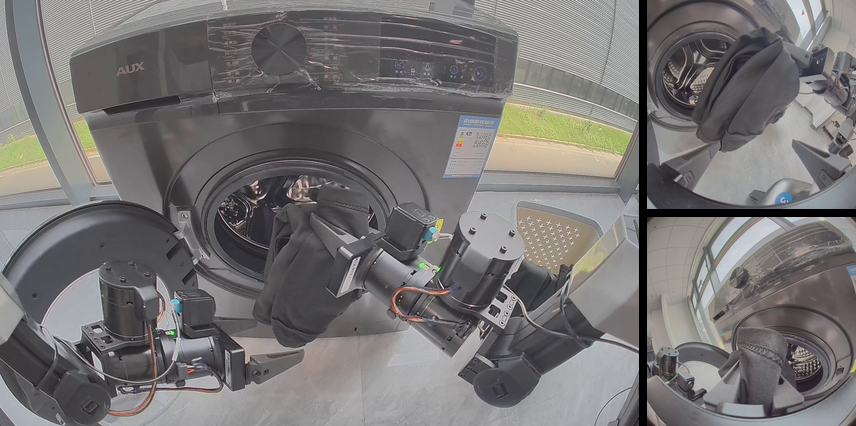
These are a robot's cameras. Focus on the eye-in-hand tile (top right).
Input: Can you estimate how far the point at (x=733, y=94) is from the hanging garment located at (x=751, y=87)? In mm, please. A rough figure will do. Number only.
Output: 28
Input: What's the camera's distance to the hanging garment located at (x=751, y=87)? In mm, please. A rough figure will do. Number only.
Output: 104
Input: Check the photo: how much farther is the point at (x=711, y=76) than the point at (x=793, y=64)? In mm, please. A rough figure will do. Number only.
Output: 25
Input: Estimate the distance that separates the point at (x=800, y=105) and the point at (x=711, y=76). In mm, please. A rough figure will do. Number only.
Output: 2549
